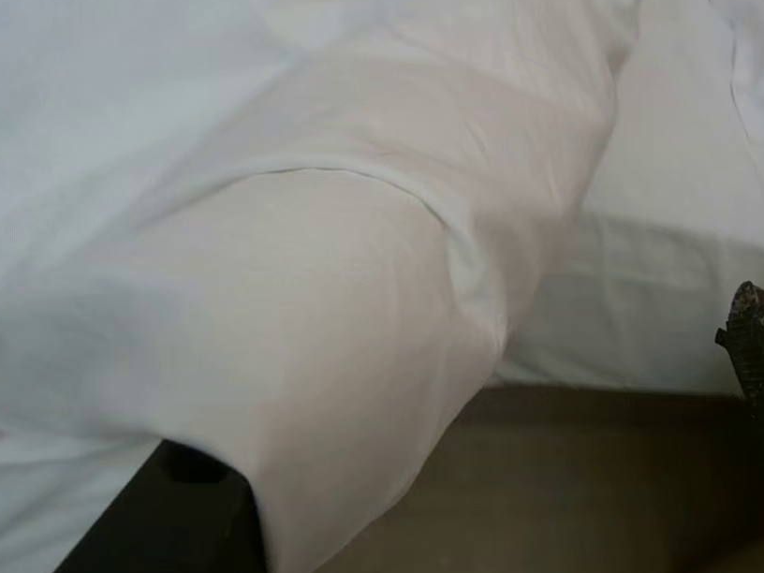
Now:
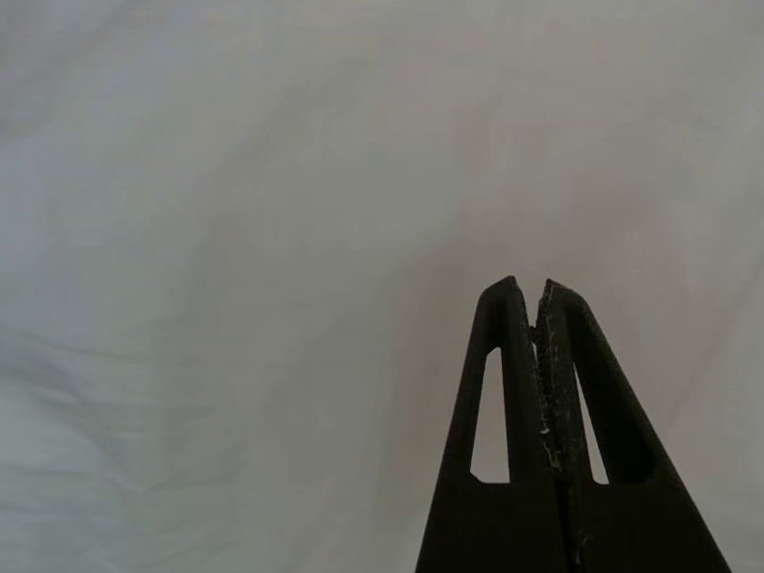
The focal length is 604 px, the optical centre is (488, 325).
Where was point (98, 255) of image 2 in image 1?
out of view
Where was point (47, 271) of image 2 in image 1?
out of view
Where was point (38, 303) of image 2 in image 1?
out of view
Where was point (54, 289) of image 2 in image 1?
out of view
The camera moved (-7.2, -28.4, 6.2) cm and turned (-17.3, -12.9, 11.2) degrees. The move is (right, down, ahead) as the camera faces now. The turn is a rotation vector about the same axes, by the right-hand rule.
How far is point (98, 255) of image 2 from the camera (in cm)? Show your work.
Same point in image 1: out of view, so can't triangulate
Depth by eye ≈ 22.9 cm
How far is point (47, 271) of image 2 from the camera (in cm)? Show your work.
Same point in image 1: out of view, so can't triangulate
Depth by eye ≈ 23.0 cm
